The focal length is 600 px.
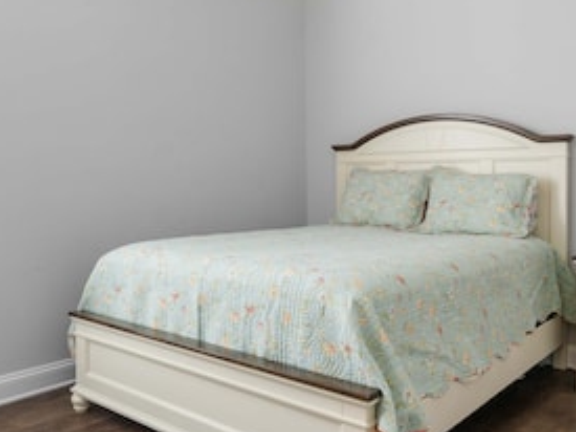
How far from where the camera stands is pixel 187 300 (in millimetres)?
2181

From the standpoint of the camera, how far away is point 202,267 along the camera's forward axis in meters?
2.18

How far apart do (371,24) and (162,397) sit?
2.83m

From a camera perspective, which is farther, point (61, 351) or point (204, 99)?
point (204, 99)

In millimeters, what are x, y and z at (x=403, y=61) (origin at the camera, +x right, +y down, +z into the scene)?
(757, -1016, 3850)

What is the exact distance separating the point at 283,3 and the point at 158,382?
2.88 metres

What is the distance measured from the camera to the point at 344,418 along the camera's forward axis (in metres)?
1.69

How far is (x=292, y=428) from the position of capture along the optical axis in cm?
184

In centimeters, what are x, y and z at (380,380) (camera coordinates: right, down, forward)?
(25, 45, 166)

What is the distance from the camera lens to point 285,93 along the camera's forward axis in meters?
4.19

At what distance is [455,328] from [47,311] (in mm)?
1908

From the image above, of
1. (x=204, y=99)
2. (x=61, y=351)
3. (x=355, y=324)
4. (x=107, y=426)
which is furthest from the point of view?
(x=204, y=99)

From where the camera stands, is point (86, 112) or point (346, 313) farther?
point (86, 112)

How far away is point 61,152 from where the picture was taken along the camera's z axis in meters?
2.88

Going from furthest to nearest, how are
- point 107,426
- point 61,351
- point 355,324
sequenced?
1. point 61,351
2. point 107,426
3. point 355,324

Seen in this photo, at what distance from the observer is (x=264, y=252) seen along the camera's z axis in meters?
2.34

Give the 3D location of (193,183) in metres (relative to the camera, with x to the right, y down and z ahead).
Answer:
(-0.56, -0.20, 3.54)

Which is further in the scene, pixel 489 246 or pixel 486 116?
pixel 486 116

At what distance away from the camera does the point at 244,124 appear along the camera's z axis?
387 centimetres

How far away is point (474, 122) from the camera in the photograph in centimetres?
346

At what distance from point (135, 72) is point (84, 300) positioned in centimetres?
127

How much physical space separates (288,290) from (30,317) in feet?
5.05

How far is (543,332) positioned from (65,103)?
2571 mm
